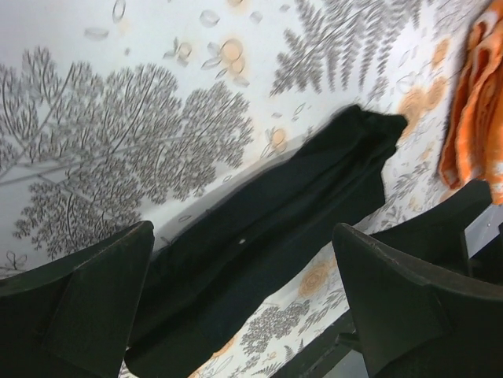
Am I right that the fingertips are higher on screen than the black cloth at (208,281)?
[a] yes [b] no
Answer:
a
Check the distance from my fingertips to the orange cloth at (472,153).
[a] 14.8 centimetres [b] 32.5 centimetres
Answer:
b
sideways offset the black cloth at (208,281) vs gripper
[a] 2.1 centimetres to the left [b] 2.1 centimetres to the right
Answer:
a
